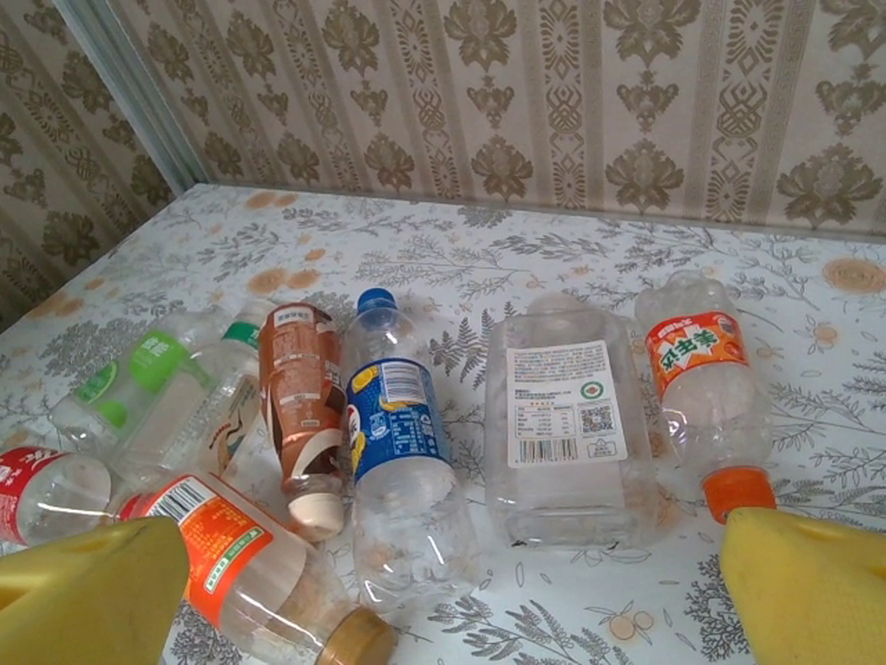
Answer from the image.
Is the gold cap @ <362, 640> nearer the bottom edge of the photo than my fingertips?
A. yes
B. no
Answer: A.
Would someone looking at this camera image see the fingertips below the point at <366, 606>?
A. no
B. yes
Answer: A.
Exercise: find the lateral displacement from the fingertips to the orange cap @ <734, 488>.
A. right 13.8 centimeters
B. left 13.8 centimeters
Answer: A.
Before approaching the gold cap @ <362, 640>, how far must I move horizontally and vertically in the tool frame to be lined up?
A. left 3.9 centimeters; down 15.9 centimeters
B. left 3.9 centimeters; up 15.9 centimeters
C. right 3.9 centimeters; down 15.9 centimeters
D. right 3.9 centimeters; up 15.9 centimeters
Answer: A.
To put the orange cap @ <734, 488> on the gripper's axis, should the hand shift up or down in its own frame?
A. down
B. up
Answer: A.
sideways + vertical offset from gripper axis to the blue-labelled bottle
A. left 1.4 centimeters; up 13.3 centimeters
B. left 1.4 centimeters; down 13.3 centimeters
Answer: B.
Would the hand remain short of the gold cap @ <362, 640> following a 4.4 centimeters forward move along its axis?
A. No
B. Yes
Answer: B.
